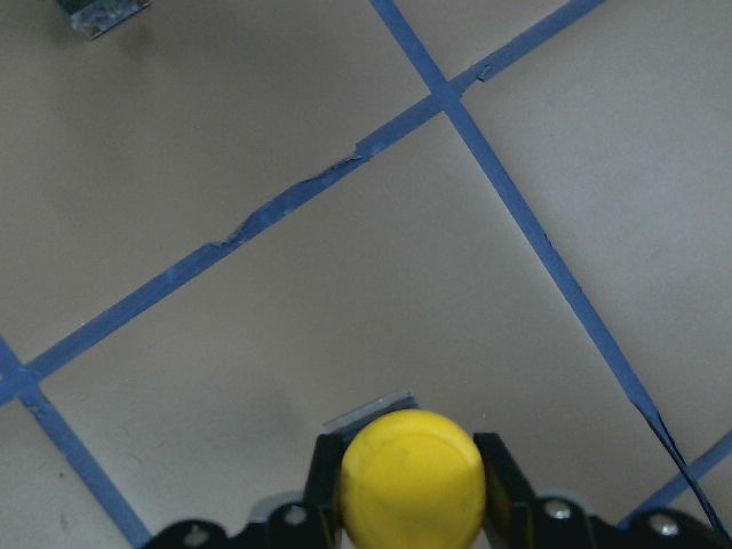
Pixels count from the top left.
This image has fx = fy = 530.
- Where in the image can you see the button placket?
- I can't spot any button placket.
- From the camera's point of view, how much farther is pixel column 714, row 392 than the yellow cap at column 412, row 483?
- Approximately 14.4 cm.
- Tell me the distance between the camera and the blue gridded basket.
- I don't see any blue gridded basket in this image.
